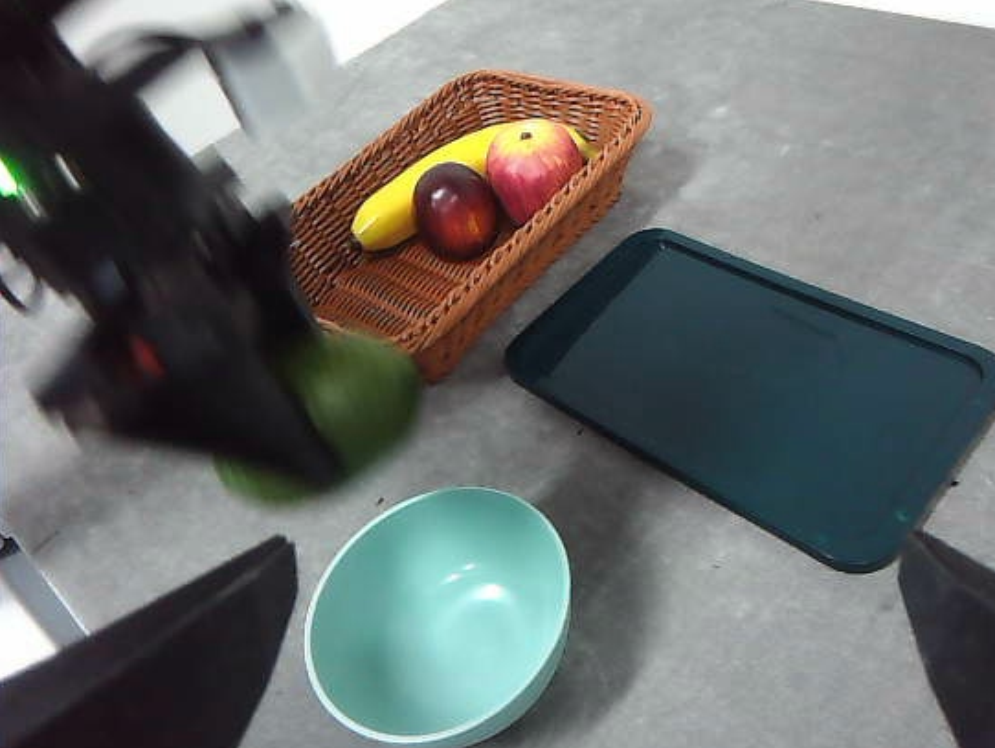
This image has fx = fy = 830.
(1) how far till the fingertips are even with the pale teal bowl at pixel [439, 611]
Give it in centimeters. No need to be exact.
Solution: 23 cm.
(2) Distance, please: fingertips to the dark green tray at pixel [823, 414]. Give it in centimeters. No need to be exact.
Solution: 36 cm.
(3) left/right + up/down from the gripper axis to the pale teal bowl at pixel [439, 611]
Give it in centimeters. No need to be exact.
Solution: Left by 8 cm and down by 19 cm.
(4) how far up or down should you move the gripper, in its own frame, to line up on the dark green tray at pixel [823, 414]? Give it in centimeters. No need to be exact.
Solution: Down by 12 cm.
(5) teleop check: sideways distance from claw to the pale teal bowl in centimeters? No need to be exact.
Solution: Left by 8 cm.
